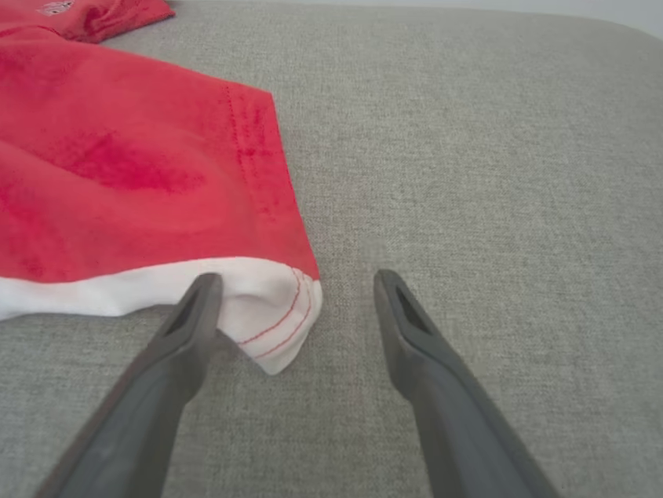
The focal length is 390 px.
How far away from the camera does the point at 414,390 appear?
80 mm

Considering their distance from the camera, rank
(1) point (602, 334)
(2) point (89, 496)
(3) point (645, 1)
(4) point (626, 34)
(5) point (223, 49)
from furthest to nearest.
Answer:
(3) point (645, 1) → (4) point (626, 34) → (5) point (223, 49) → (1) point (602, 334) → (2) point (89, 496)

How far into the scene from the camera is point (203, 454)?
99 millimetres

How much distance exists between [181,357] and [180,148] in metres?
0.089

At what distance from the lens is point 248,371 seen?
112mm

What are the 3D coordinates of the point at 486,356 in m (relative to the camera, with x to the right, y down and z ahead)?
(0.049, 0.034, 0.122)

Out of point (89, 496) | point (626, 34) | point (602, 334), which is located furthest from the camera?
point (626, 34)

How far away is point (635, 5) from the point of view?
1.259 feet

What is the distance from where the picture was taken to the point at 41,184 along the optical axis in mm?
125

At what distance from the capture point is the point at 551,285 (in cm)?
13.9

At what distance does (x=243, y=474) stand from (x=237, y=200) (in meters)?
0.085

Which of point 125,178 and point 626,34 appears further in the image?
point 626,34

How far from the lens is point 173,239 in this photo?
0.116 m

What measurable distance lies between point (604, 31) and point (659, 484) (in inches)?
11.04

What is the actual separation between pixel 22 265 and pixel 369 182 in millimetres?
126

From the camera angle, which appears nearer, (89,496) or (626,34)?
(89,496)

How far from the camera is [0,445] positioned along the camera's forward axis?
95 mm

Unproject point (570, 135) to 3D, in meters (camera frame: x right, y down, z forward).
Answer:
(0.114, -0.054, 0.189)

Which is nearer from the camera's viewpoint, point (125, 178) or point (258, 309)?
point (258, 309)

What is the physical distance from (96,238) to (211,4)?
0.206 metres

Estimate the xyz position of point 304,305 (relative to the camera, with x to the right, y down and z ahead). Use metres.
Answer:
(-0.008, 0.017, 0.115)

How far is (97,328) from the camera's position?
0.116 m
